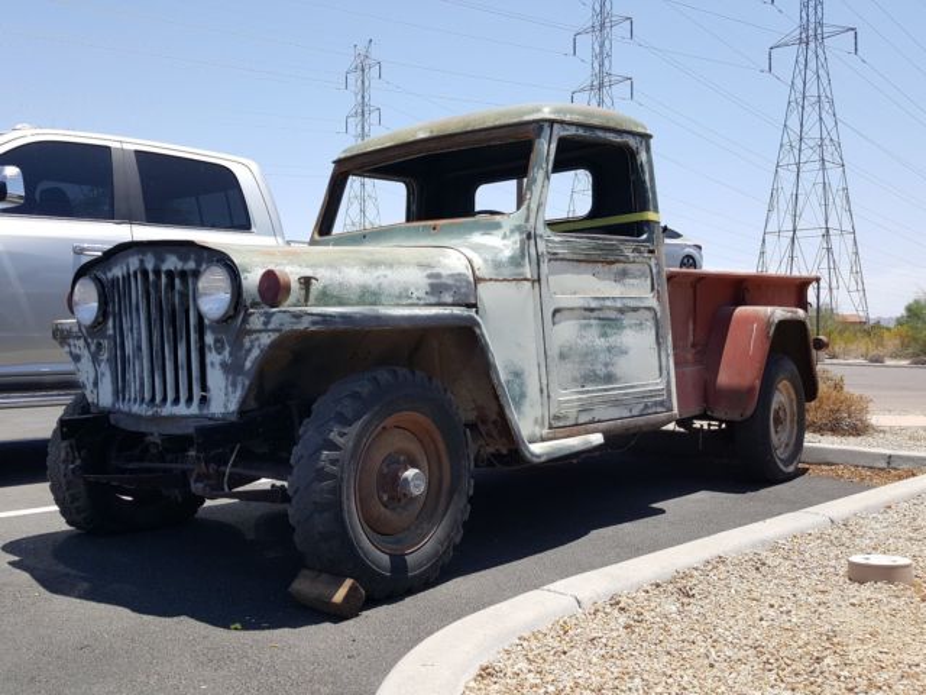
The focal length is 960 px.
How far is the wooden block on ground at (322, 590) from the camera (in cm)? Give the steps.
Edge pixels: (290, 584), (364, 603)
True span ≈ 28.2 cm
Span in the image = sqrt((364 - 290)^2 + (603 - 584)^2) = 76 px
Depth = focal length * true span / span in the image = 960 * 28.2 / 76 = 356.2 cm
